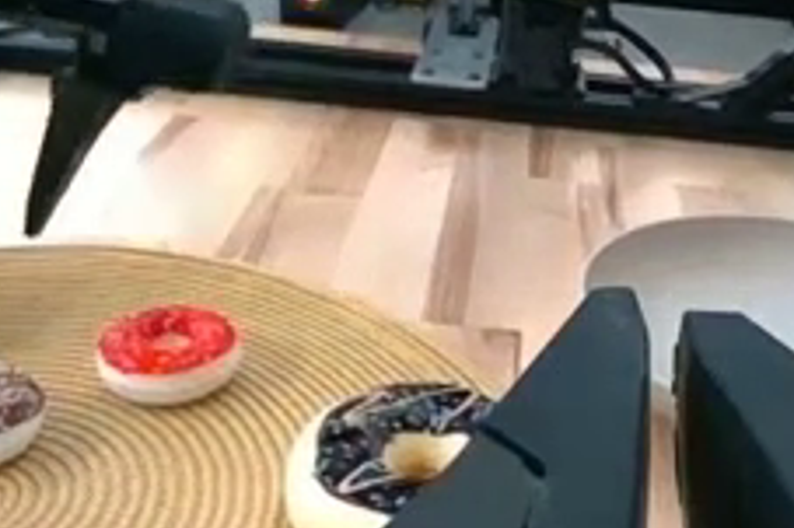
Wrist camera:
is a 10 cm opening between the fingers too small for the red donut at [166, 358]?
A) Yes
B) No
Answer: B
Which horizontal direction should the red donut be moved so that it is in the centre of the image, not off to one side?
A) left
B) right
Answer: B
